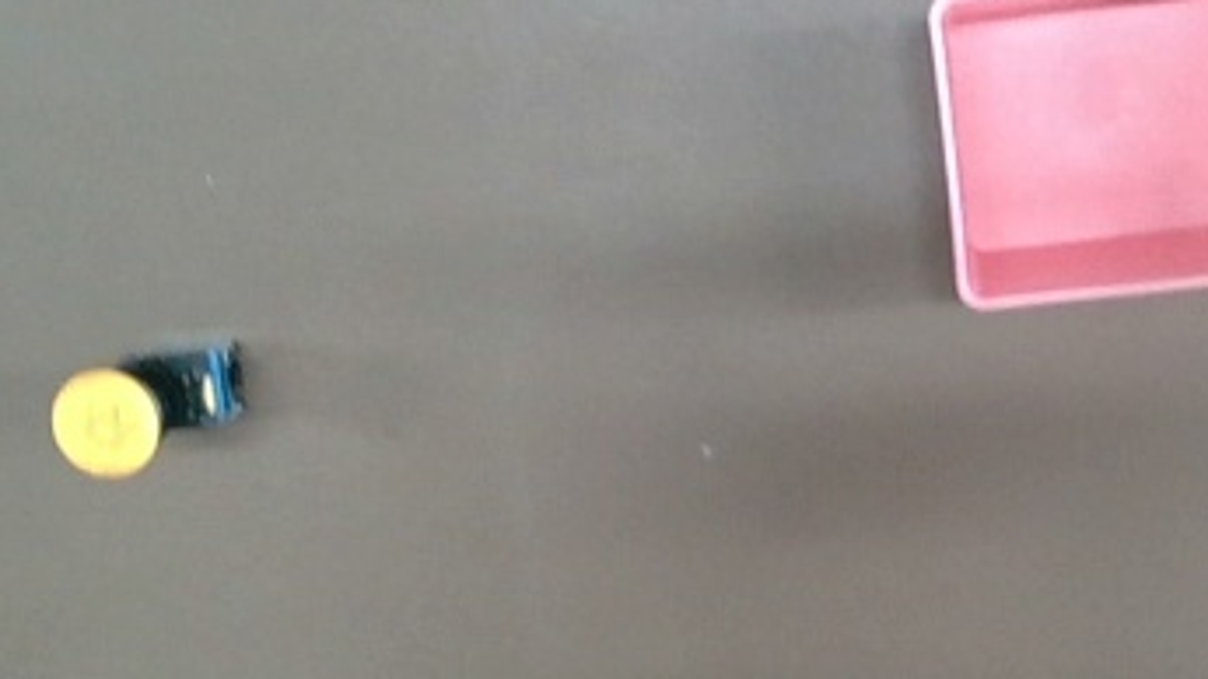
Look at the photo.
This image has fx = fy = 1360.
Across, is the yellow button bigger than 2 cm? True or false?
True.
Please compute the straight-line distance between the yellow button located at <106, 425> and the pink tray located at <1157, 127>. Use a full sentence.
The estimated distance from the pink tray located at <1157, 127> to the yellow button located at <106, 425> is 40.7 cm.
